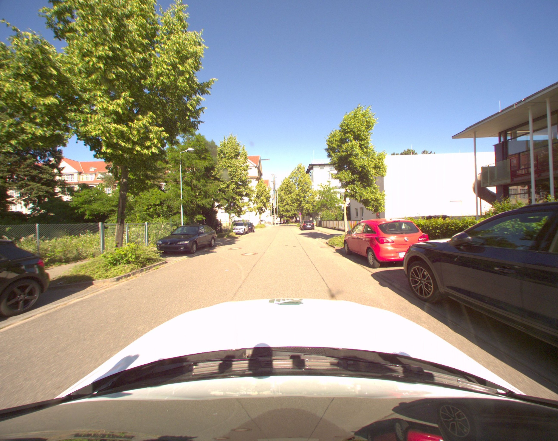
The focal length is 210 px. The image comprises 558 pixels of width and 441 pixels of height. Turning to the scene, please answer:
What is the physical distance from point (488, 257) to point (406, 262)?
1.73 meters

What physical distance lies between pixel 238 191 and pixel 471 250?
20.6 m

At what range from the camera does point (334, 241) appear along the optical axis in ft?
38.5

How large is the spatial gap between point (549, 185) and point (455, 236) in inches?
624

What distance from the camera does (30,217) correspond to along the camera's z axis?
22722 mm

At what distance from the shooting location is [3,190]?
21.4 m

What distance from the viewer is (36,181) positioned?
25.2m

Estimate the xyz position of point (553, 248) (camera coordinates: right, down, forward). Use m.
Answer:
(2.66, 0.28, 2.06)

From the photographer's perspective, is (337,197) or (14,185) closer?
(14,185)

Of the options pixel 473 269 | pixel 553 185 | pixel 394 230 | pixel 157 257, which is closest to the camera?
pixel 473 269

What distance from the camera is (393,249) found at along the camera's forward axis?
5902 millimetres

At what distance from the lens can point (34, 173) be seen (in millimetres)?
23136

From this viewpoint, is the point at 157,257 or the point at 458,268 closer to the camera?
the point at 458,268

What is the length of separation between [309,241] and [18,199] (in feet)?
126

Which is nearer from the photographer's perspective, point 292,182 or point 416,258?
point 416,258

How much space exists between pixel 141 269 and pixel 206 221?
1828cm

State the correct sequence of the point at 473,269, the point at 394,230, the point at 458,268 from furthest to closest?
1. the point at 394,230
2. the point at 458,268
3. the point at 473,269

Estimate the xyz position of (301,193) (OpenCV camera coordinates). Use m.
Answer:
(3.87, -5.15, 42.95)

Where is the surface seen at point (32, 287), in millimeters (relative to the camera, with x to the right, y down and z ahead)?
(-4913, 1328, 4097)

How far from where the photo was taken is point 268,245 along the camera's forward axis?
12644mm

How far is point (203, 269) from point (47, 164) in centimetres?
3381

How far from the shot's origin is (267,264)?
23.7ft

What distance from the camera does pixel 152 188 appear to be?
929 centimetres
